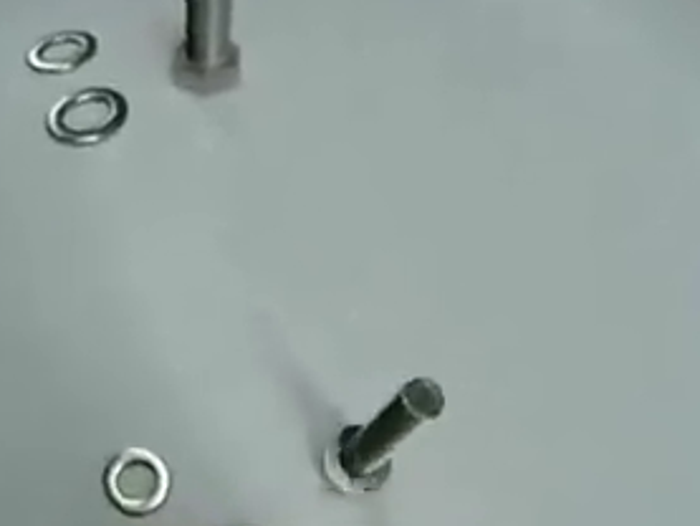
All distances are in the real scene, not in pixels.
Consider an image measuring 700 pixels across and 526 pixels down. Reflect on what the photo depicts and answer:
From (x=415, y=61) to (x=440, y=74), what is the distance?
1.5 centimetres

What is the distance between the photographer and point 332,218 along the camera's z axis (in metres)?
0.198

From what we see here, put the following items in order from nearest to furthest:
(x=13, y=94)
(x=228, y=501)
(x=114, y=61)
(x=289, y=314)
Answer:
1. (x=228, y=501)
2. (x=289, y=314)
3. (x=13, y=94)
4. (x=114, y=61)

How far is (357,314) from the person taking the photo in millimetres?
177

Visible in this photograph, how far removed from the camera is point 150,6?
0.262m

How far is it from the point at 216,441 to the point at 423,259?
0.326 feet

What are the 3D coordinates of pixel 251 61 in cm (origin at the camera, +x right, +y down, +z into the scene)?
(-4.4, -9.9, 24.4)

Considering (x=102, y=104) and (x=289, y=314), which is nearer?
(x=289, y=314)

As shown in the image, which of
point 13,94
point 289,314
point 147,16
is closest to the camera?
point 289,314

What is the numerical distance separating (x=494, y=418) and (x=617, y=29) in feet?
1.337

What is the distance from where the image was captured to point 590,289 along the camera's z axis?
0.694 ft

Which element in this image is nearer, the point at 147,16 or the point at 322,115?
the point at 322,115

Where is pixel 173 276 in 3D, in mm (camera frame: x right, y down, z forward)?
(-58, 4, 169)

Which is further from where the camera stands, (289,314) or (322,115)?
(322,115)

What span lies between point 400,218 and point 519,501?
4.37 inches

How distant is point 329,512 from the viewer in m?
0.139

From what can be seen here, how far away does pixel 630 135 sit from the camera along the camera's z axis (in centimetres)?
29.6

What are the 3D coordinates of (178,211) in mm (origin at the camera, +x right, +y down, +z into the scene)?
(-61, -19, 185)

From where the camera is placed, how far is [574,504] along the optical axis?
0.157 metres

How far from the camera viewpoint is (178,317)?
161 millimetres

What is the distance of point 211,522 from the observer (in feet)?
0.424

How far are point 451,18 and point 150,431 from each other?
0.300 m

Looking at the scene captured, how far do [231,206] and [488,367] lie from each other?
10.8 cm
